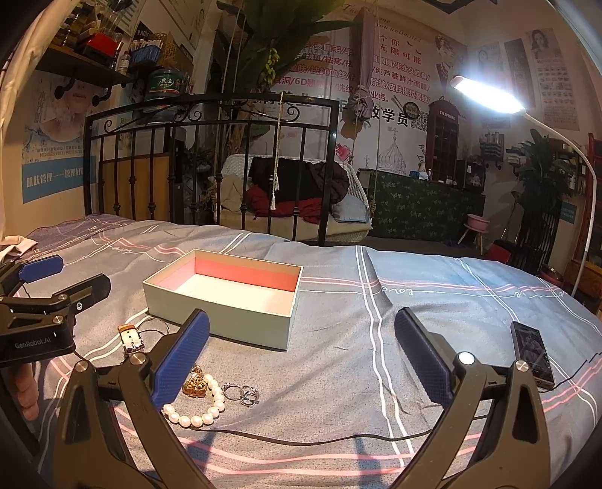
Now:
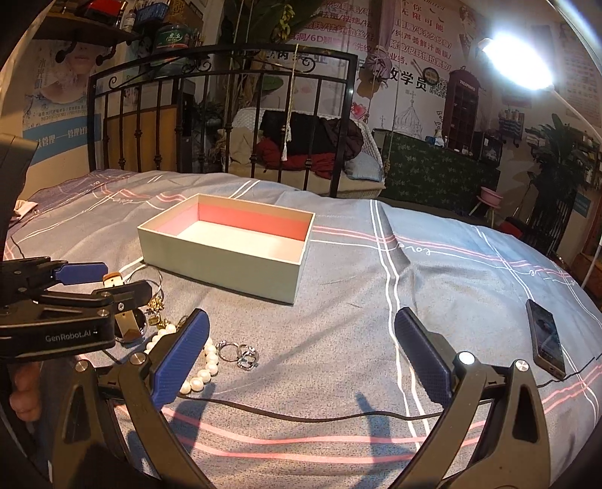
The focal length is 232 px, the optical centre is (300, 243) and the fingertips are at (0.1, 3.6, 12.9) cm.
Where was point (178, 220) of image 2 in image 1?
[178, 274]
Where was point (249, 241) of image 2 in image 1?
[243, 295]
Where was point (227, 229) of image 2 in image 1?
[222, 283]
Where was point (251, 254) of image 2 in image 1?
[246, 309]
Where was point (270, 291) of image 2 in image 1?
[266, 339]
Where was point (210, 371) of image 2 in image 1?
[218, 408]
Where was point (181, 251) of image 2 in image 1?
[184, 305]
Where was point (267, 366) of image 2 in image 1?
[266, 403]
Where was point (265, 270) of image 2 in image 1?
[260, 322]
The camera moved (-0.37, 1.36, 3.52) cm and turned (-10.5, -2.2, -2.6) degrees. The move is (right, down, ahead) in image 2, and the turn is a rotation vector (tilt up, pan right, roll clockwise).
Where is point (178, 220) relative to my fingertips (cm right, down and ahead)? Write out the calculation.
Match in image 1: (178, 274)
Lens distortion: too large to triangulate
Estimated depth ≈ 31.3 cm
Right of the camera ≈ -18.1 cm
Down from the camera ≈ -3.4 cm
Offset = (right, down, depth) - fingertips = (-18.1, -3.4, 31.3) - (0.1, 3.6, 12.9) = (-18.2, -7.0, 18.4) cm
Between the fingers? no
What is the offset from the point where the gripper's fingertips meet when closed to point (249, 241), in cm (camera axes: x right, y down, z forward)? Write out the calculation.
Match in image 1: (243, 295)
Lens distortion: small
With the camera's turn undone = (243, 295) rotated by (10.5, 2.2, 2.6) degrees = (252, 249)
Parallax in y = 249 - 241 = 8 px, too small to triangulate
Estimated depth ≈ 33.6 cm
Right of the camera = (x - centre x) * depth / focal length = (249 - 300) * 33.6 / 232 = -7.4 cm
Down from the camera = (y - centre y) * depth / focal length = (241 - 243) * 33.6 / 232 = -0.3 cm
Offset = (right, down, depth) - fingertips = (-7.4, -0.3, 33.6) - (0.1, 3.6, 12.9) = (-7.5, -3.9, 20.7) cm
Between the fingers? no
